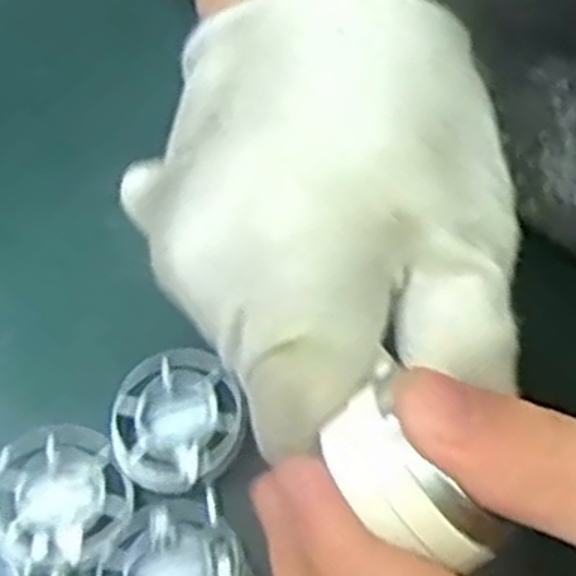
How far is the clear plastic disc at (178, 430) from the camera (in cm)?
27.9
